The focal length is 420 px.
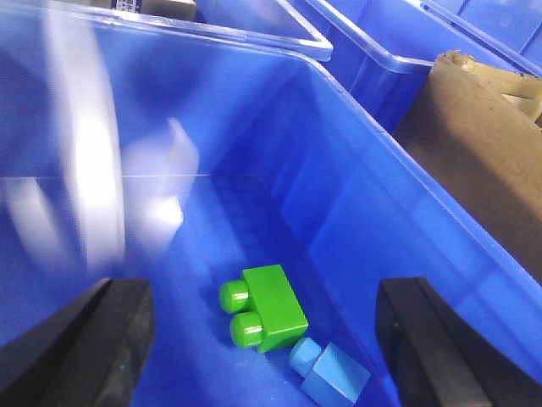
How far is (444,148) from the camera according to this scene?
1.673 feet

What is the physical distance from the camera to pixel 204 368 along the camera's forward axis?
1.047 ft

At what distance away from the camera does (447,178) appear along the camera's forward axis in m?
0.500

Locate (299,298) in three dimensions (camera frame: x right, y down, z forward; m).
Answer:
(0.034, 0.103, 0.388)

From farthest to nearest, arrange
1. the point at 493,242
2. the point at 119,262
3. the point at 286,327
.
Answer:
the point at 119,262 → the point at 286,327 → the point at 493,242

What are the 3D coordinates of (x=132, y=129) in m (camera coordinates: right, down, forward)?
(-0.122, -0.054, 0.394)

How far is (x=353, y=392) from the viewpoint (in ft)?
0.997

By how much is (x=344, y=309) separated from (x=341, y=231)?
0.234 feet

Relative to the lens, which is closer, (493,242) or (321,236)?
(493,242)

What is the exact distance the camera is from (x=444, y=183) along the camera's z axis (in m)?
0.505

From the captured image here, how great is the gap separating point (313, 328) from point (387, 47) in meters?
0.710

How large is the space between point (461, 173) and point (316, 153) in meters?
0.192

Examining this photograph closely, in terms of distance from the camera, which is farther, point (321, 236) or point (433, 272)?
point (321, 236)

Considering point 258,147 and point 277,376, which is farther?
point 258,147

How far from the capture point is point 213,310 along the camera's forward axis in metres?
0.355

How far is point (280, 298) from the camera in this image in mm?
349

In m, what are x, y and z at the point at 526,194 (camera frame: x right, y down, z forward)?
(0.257, 0.008, 0.413)

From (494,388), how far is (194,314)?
0.985 feet

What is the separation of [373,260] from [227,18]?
1.485ft

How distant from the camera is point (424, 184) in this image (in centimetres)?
30.9

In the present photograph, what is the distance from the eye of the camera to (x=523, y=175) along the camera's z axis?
417 millimetres

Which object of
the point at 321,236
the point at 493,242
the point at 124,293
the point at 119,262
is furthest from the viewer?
the point at 321,236

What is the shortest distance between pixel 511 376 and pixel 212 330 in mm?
292
